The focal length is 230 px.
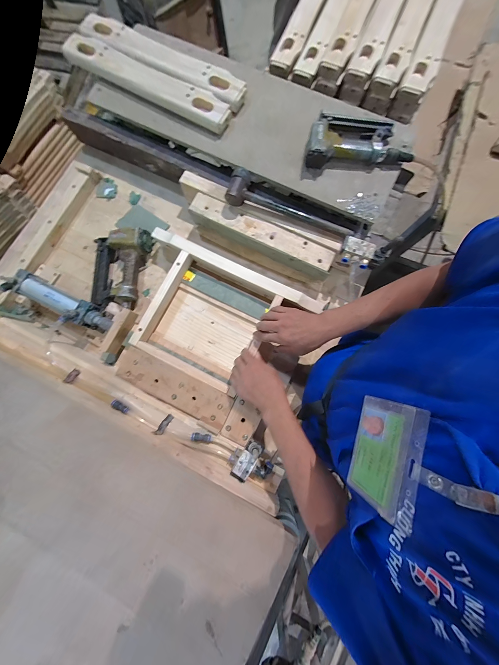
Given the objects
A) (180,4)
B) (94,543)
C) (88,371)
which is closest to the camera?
(94,543)

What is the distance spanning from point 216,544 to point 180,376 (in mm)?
320

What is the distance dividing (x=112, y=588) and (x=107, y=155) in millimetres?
1094

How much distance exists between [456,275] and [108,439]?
65.0 centimetres

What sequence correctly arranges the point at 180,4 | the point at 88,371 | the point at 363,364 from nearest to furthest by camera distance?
the point at 363,364 → the point at 88,371 → the point at 180,4

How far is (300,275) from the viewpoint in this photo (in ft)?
2.125

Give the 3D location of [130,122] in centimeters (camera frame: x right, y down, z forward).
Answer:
(-33.5, -58.9, 64.7)

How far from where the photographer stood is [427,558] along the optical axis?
0.172m

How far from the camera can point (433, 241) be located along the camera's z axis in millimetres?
1437

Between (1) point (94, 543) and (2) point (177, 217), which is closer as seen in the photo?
(1) point (94, 543)

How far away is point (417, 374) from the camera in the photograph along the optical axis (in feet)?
0.805

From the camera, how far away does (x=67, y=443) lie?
0.439 metres

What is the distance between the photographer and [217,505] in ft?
1.381

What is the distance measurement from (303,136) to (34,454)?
0.957 meters

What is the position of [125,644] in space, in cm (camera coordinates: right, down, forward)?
(-20.9, 52.7, 39.0)

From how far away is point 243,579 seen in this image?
400 mm

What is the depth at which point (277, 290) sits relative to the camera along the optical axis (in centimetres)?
57.4

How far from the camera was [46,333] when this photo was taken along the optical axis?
2.059ft

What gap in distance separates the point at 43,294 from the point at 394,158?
0.909 metres

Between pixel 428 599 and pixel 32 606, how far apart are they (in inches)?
23.28

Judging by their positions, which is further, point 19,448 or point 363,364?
point 19,448

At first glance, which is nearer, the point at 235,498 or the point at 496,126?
the point at 235,498

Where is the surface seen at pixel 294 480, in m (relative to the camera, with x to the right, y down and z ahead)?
(0.075, 0.249, 0.386)
